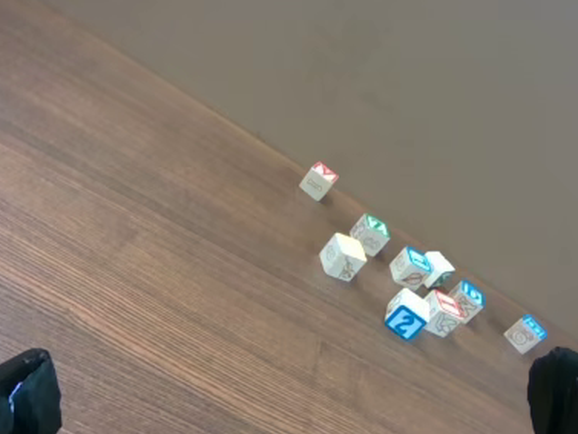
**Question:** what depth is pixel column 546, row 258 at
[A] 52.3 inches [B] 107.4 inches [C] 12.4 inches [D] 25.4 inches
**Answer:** D

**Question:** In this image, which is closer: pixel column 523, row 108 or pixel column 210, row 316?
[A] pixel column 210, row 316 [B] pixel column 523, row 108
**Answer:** A

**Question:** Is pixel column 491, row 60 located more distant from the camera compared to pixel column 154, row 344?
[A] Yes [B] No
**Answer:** A

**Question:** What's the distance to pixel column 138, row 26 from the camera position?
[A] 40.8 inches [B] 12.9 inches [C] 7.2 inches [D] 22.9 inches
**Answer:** D

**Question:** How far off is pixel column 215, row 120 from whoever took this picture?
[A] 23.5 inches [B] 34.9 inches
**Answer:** A

